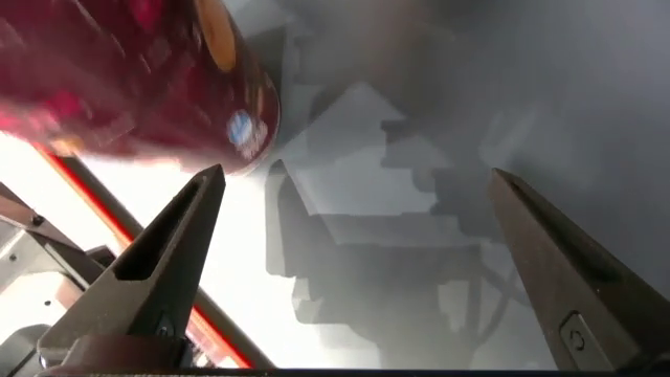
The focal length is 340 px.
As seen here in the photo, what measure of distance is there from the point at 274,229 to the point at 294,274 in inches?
0.97

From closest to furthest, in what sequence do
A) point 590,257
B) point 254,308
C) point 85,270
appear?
1. point 590,257
2. point 254,308
3. point 85,270

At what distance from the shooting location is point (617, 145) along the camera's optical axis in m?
0.187

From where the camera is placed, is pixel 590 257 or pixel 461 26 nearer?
pixel 590 257

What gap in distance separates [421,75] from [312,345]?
151mm

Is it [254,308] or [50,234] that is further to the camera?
[50,234]

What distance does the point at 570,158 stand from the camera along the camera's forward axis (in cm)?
18.5

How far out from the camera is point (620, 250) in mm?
181

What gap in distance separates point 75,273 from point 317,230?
26.1 cm

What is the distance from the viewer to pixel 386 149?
0.181 meters

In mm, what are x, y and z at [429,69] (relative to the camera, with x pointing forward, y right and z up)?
(187, 52, 66)

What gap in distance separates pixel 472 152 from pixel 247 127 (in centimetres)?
12.0

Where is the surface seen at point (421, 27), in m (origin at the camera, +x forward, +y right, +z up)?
(0.189, 0.048, 0.090)

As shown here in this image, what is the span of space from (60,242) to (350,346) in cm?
31.6

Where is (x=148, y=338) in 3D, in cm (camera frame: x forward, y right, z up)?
(6.1, -3.3, -2.7)

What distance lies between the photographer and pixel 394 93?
0.184m

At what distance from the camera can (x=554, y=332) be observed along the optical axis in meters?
0.084

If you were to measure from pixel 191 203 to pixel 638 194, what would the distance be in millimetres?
223

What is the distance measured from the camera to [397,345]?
17.0 cm

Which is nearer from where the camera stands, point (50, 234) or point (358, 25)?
point (358, 25)

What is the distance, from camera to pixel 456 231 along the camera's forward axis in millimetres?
178

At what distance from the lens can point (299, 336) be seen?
0.551 feet

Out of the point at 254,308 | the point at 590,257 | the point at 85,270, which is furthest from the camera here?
the point at 85,270
